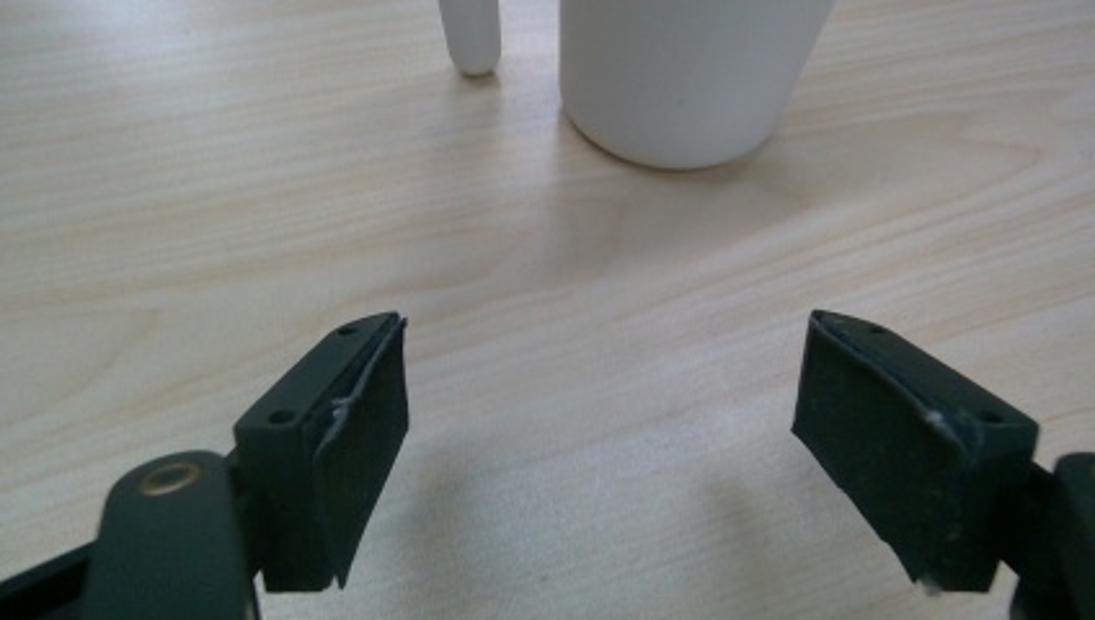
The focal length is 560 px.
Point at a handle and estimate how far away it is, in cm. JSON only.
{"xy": [481, 55], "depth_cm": 18.1}
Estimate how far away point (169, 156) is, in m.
0.169
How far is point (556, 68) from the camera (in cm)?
19.4
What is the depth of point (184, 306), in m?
0.141
